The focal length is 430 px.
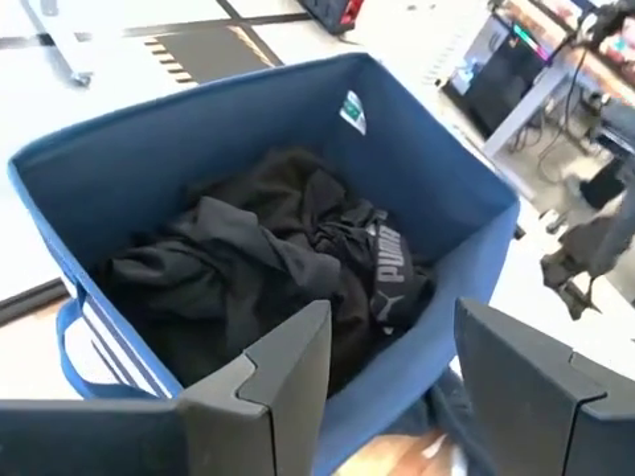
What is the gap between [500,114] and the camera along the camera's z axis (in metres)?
2.347

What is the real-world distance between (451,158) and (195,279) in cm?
30.5

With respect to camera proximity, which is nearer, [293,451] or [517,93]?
[293,451]

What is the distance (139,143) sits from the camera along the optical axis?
359 mm

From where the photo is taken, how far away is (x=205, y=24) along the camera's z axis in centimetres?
221.7

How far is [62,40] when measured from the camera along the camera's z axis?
5.630 ft

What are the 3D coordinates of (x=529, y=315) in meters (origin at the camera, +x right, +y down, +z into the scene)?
(0.358, 0.131, 0.693)

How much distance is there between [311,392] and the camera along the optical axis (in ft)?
0.264

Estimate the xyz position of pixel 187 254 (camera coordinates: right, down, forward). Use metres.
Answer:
(-0.116, 0.015, 0.394)

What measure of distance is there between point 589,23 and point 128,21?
85.07 inches

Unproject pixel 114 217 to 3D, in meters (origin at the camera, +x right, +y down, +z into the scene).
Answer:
(-0.174, -0.018, 0.381)

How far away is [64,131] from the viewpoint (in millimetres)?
307

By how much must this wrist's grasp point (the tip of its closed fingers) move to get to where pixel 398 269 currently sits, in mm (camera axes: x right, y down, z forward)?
(63, 11, 313)

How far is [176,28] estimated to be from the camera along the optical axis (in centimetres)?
212.2

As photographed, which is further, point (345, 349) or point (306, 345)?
point (345, 349)

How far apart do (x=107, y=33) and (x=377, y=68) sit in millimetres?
1876

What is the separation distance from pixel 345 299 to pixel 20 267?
36.3 cm

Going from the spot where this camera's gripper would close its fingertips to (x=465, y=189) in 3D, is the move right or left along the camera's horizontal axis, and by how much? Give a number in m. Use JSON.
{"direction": "right", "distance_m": 0.151}

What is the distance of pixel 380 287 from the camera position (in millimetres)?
413

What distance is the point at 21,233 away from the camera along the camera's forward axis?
0.513 m

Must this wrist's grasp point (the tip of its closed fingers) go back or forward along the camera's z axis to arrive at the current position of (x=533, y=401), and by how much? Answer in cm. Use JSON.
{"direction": "back", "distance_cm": 4.3}

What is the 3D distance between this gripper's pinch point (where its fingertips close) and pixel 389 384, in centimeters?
23.8

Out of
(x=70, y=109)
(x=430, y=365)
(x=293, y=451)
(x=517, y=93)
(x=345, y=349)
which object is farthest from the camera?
(x=517, y=93)

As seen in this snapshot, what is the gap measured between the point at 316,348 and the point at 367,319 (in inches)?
13.01

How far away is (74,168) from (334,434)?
0.263 metres

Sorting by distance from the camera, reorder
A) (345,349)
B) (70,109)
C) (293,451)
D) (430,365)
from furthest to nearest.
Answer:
(70,109)
(345,349)
(430,365)
(293,451)
